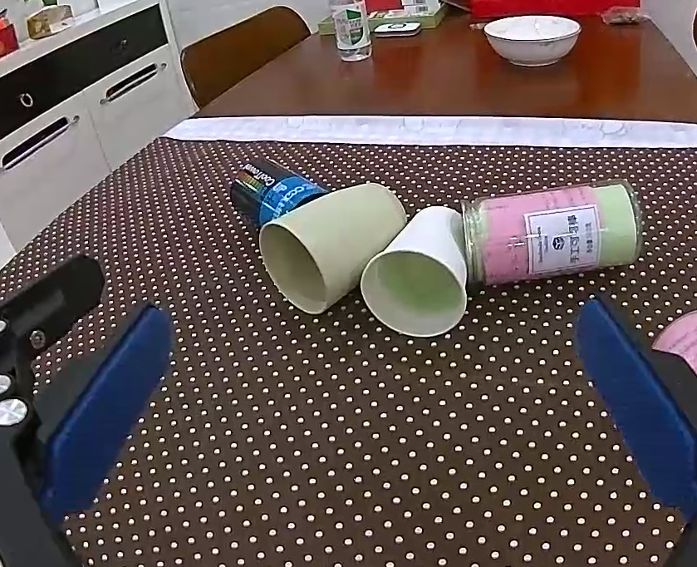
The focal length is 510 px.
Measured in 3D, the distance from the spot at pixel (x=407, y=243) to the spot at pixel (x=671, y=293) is 21.3 cm.
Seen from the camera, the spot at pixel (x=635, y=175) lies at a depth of 46.9 cm.
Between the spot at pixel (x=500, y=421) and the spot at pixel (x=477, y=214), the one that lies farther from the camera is the spot at pixel (x=477, y=214).
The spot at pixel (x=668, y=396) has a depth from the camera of 8.0 cm.
